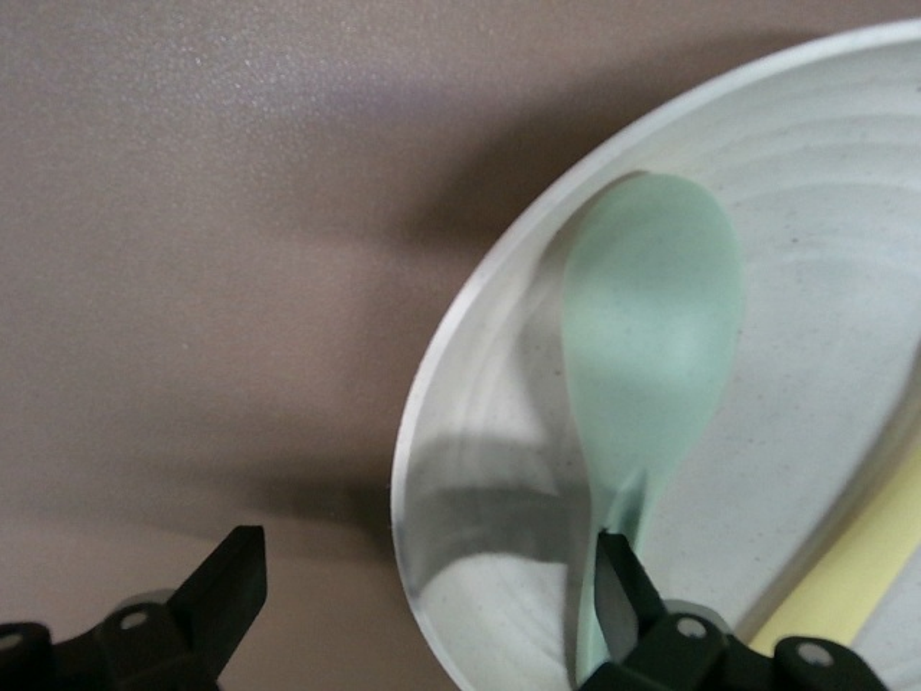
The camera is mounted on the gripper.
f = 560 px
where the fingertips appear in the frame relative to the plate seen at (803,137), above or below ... below
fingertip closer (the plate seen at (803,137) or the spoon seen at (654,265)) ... the spoon
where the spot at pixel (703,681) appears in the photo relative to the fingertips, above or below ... below
